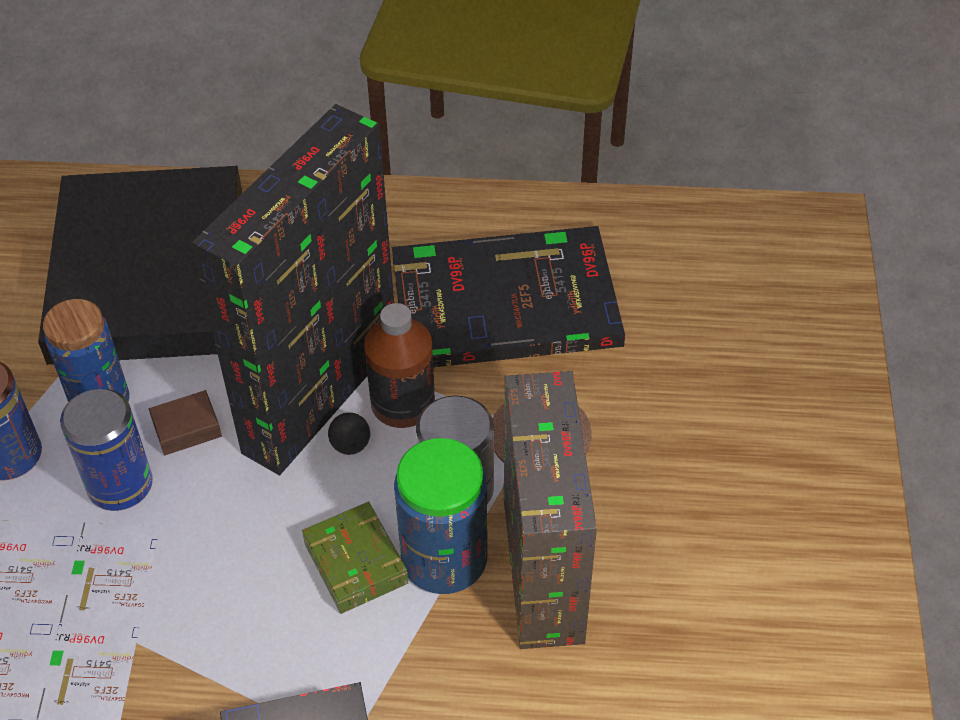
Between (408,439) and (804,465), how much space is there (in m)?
0.40

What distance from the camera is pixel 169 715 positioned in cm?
134.7

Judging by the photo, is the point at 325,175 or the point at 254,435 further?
the point at 254,435

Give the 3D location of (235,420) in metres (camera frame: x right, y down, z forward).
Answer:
(-0.241, 0.060, 1.472)

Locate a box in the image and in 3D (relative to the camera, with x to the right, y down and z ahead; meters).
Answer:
[547,509], at (0.056, 0.124, 1.237)

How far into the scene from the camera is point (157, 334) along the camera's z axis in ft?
5.14

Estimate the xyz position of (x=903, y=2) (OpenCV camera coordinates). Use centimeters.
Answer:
(94.3, -79.6, 332.7)

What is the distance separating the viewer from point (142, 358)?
159.7cm

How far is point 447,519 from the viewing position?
131.5cm

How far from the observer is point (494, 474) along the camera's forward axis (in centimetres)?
150.4

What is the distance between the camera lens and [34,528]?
1.47 meters

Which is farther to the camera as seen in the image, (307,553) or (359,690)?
(307,553)

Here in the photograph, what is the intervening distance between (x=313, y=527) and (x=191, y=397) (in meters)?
0.21

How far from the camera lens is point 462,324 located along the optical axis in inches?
62.96

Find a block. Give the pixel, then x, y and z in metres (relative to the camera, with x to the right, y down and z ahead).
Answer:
(185, 422), at (-0.299, 0.063, 1.516)

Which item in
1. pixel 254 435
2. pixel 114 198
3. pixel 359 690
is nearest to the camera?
pixel 359 690

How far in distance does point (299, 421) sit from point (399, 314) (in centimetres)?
15.1

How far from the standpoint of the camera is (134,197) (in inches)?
66.58

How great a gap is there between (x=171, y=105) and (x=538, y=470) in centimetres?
210.0
